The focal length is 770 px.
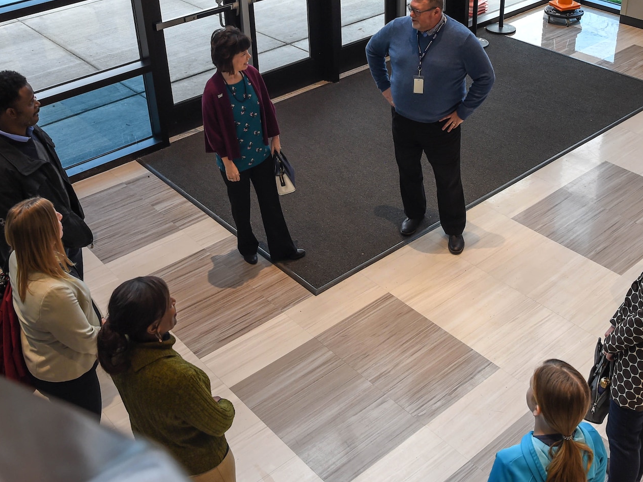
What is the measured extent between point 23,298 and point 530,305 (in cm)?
291

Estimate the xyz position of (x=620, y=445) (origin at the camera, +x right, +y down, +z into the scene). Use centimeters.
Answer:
(115, 78, 302)

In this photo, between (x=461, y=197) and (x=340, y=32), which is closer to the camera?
(x=461, y=197)

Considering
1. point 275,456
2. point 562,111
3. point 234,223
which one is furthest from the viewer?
point 562,111

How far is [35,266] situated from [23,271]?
4 cm

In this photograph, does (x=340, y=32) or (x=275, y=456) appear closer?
(x=275, y=456)

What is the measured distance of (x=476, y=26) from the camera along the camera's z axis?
8.06 m

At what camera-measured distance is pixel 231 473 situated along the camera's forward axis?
2.66 m

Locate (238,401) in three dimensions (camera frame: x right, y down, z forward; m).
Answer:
(-0.43, 0.82, 3.96)

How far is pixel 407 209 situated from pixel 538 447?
3.05 m

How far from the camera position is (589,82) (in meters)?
7.10

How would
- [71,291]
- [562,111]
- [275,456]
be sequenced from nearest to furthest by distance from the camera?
[71,291] < [275,456] < [562,111]

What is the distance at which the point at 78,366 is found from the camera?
301 centimetres

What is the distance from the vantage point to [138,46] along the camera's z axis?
606cm

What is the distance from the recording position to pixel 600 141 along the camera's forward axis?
6.22m

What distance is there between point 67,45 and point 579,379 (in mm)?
4844

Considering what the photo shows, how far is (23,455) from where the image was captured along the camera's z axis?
424mm

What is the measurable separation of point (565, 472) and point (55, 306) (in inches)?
70.1

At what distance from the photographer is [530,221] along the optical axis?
208 inches

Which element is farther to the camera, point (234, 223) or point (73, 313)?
point (234, 223)

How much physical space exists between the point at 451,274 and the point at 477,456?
1462mm

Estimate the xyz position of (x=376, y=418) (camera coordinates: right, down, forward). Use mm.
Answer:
(272, 874, 3830)

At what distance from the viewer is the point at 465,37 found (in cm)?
430
